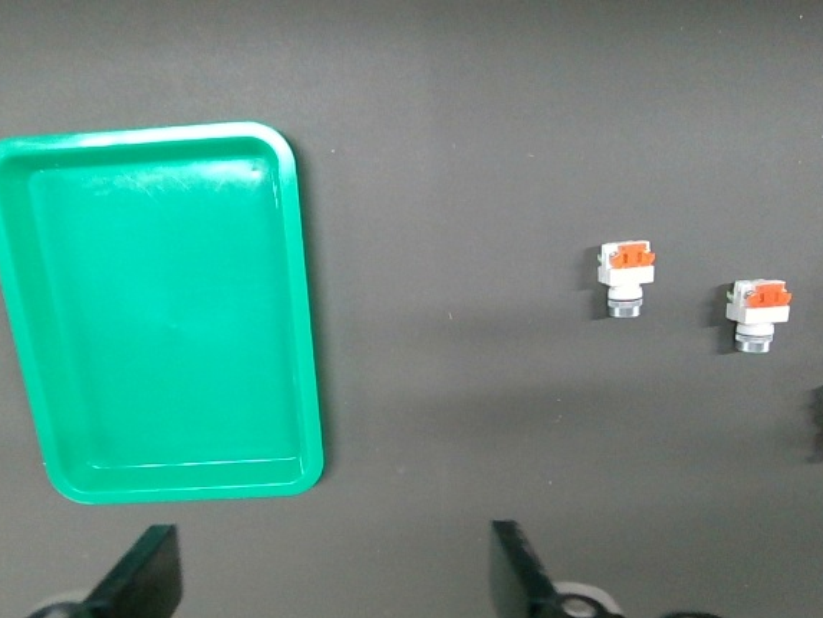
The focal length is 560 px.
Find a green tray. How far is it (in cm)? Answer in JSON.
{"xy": [148, 245], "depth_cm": 49.3}
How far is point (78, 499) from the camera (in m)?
0.533
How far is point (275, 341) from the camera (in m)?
0.515
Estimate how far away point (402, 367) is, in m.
0.522
